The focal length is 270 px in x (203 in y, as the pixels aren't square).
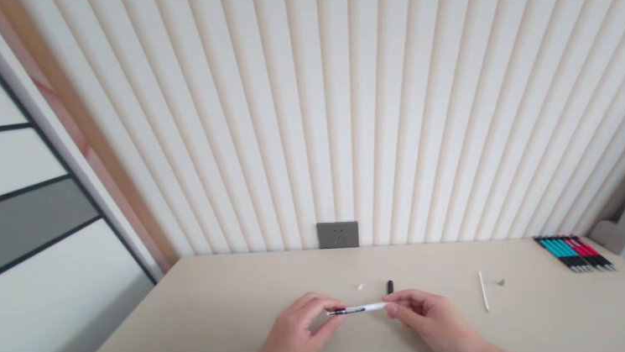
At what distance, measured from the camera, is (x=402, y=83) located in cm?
104.3

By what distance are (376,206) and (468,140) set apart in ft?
1.994

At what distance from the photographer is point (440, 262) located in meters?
0.483

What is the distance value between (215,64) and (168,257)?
0.531 meters

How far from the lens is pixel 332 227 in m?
0.550

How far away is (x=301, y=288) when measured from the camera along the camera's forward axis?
45.4 cm

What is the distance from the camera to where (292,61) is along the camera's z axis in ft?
1.336

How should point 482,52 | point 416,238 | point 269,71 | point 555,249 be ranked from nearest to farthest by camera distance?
point 269,71 → point 555,249 → point 482,52 → point 416,238

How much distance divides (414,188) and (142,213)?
1.078 meters

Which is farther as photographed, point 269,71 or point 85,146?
point 85,146

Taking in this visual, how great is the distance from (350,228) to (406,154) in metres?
0.790

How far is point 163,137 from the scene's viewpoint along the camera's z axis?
48.7cm

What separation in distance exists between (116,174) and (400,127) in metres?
0.975

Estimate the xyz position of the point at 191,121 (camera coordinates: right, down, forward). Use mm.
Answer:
(-181, -108, 467)

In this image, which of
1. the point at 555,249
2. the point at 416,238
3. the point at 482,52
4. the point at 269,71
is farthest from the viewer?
the point at 416,238

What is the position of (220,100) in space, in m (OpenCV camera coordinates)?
(-0.131, -0.145, 0.444)

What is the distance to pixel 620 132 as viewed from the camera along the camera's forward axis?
0.407 meters

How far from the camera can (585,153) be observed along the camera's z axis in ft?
1.422

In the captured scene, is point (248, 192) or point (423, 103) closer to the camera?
point (248, 192)

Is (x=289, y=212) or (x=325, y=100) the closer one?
(x=289, y=212)

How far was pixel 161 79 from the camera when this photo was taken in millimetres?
437

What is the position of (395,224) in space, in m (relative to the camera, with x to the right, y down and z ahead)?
(0.457, 0.356, 1.396)

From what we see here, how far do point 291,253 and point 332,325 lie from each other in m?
0.284
